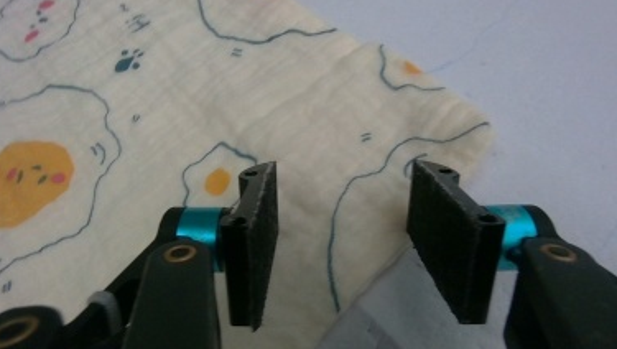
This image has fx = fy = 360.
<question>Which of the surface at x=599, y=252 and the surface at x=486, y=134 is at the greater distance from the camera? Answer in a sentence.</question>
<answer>The more distant is the surface at x=486, y=134.</answer>
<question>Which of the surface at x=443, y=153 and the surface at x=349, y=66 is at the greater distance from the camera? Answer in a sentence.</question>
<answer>The more distant is the surface at x=349, y=66.</answer>
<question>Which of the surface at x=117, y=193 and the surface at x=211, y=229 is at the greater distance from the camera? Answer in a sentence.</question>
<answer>The more distant is the surface at x=117, y=193.</answer>
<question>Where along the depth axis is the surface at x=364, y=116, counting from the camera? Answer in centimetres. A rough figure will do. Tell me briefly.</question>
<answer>Close to 13 cm.</answer>
